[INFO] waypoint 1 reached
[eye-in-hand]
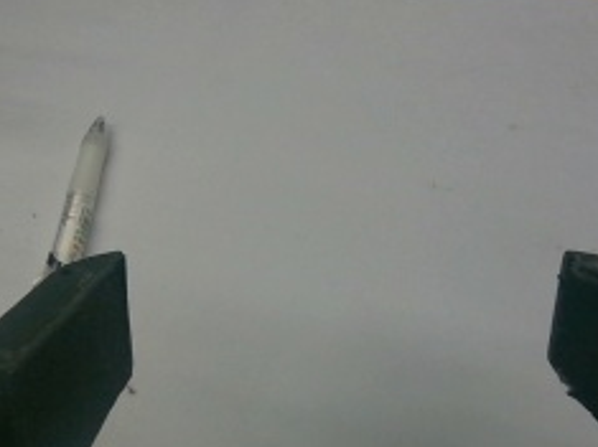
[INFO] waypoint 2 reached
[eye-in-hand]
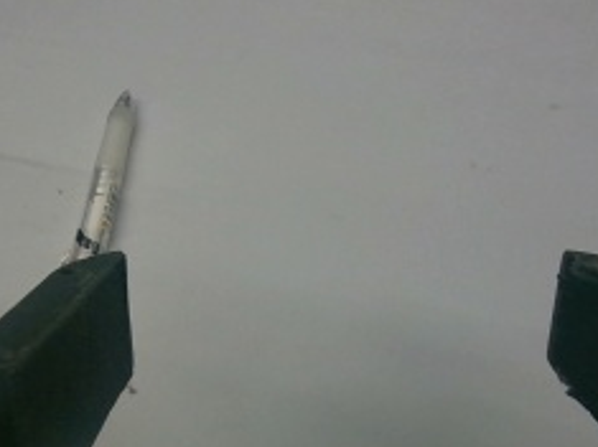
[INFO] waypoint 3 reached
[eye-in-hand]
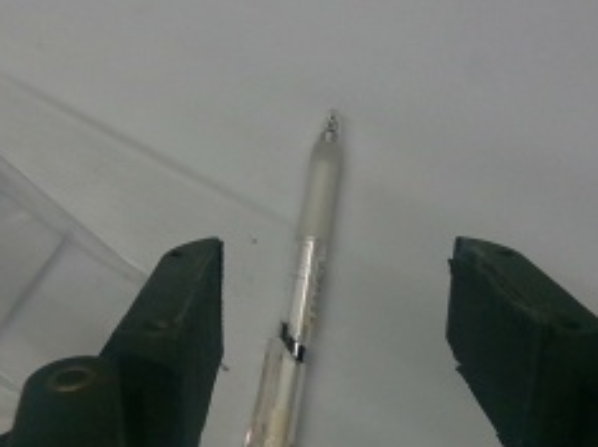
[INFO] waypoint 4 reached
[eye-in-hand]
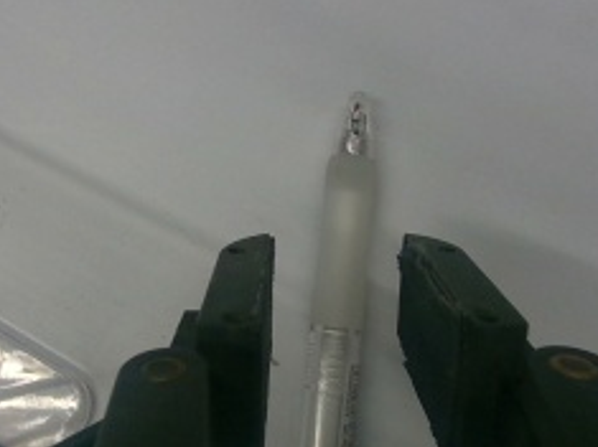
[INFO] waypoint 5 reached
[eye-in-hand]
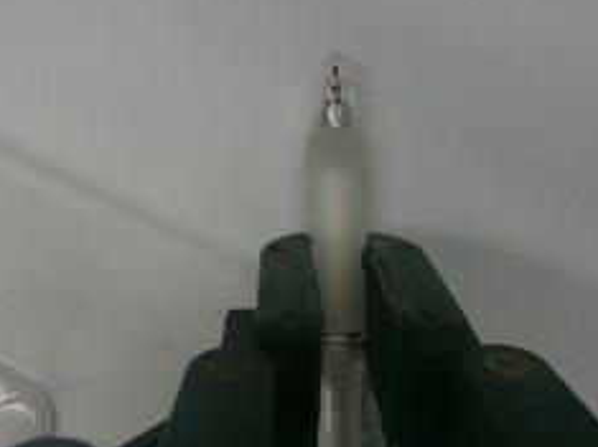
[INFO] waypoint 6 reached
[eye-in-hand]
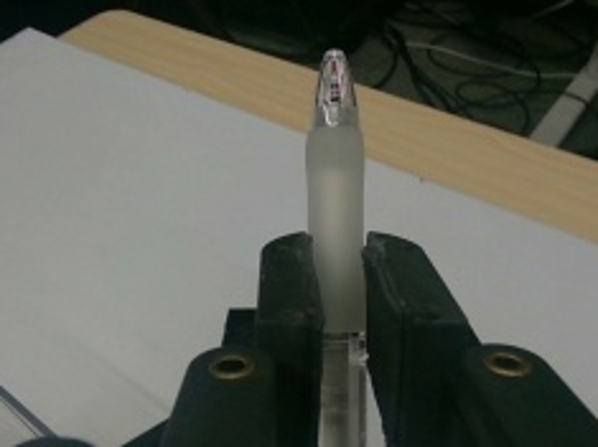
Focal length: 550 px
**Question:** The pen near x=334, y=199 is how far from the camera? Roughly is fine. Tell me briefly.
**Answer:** Depth: 91 mm.

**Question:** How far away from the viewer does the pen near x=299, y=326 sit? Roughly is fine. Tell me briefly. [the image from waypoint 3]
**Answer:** Looks like 181 mm.

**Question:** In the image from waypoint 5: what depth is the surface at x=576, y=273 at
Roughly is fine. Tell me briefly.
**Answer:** I'd estimate 106 mm.

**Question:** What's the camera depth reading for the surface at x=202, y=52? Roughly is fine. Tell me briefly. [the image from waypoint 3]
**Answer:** The surface at x=202, y=52 sits about 236 mm away.

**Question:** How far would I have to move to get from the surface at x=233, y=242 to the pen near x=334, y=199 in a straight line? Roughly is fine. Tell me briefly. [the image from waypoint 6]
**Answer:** approx 230 mm

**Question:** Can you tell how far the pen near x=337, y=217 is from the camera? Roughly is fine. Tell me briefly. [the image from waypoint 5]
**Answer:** 90 mm.

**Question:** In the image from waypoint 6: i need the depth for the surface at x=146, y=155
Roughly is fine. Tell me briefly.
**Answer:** 375 mm from the camera.

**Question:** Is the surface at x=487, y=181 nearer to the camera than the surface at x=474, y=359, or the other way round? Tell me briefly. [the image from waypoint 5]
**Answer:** The surface at x=474, y=359 is the nearer one.

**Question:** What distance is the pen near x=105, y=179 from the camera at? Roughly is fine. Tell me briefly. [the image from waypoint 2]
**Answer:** About 214 mm from the camera.

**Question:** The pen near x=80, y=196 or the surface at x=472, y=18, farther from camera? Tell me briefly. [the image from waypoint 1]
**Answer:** The surface at x=472, y=18 is further away.

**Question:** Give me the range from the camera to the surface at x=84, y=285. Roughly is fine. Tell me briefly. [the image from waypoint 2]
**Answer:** About 81 mm from the camera.

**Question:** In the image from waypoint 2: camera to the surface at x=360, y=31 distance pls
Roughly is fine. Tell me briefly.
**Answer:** I'd estimate 281 mm.

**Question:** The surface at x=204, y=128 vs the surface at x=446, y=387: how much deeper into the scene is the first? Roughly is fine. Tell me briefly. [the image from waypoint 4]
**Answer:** It's 61 mm deeper.

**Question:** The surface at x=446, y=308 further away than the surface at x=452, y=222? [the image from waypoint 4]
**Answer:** No

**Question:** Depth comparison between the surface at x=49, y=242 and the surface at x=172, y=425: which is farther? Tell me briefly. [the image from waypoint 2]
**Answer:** I'd go with the surface at x=49, y=242.

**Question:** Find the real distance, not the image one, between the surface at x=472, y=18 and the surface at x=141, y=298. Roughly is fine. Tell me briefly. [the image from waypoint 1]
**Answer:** ~228 mm

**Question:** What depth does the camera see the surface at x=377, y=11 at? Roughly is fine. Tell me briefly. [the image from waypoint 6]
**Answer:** The depth is 1600 mm.

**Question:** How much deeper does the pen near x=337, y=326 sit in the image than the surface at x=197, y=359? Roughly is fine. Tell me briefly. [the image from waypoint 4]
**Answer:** About 45 mm further away.

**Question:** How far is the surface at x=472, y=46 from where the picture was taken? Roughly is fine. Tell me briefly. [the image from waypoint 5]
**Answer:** 112 mm from the camera.

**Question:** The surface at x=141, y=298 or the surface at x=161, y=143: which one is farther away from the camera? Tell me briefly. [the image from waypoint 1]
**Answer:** The surface at x=161, y=143 is farther.

